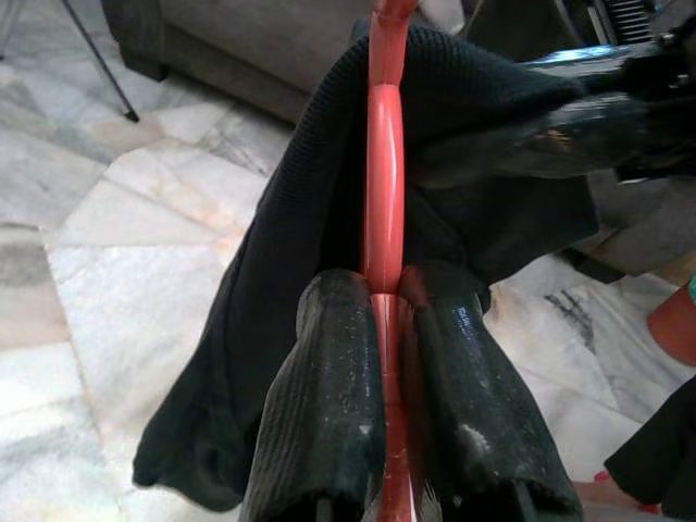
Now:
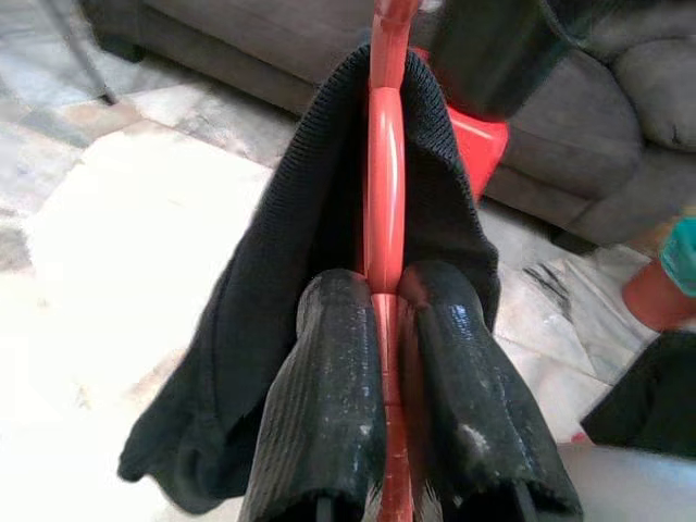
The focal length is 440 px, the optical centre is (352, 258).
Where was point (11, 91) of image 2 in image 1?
[40, 109]
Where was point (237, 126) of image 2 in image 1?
[258, 144]
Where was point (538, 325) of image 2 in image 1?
[559, 355]
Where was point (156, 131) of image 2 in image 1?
[178, 148]
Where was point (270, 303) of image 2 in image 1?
moved
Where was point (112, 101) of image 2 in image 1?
[137, 118]
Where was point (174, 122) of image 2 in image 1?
[196, 139]
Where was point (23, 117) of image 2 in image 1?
[50, 134]
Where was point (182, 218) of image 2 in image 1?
[199, 236]
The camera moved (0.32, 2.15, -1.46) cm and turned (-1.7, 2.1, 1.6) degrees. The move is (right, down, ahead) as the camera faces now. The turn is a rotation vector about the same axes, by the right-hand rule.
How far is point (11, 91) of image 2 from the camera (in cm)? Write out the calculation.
Same point in image 1: (40, 109)
Lens distortion: small
Without the rotation = (40, 109) rotated by (1.7, -2.1, -1.6) degrees = (7, 99)
Parallax in y = 99 - 91 = 8 px, too small to triangulate
Depth by eye ≈ 102.5 cm
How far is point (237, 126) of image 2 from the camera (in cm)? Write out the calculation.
Same point in image 1: (258, 144)
Lens distortion: small
Without the rotation = (258, 144) rotated by (1.7, -2.1, -1.6) degrees = (237, 132)
Parallax in y = 132 - 126 = 6 px, too small to triangulate
Depth by eye ≈ 119.7 cm
